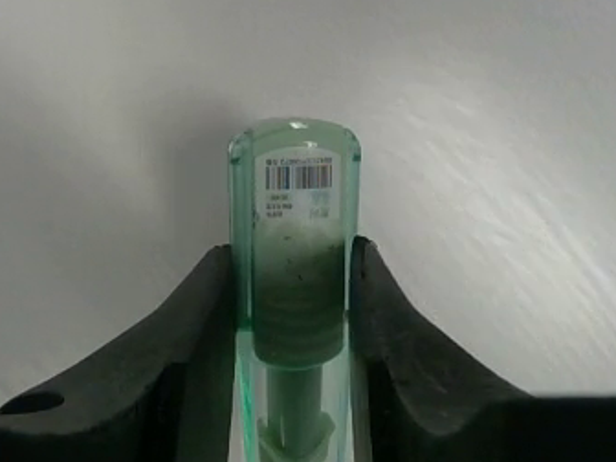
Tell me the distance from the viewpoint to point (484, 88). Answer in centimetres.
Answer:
20.4
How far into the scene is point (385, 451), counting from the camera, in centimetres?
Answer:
6.2
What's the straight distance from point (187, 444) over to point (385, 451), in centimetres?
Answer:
3.4
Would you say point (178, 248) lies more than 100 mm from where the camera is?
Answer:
Yes
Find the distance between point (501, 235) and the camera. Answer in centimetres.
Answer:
20.9
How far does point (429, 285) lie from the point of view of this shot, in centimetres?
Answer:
20.8
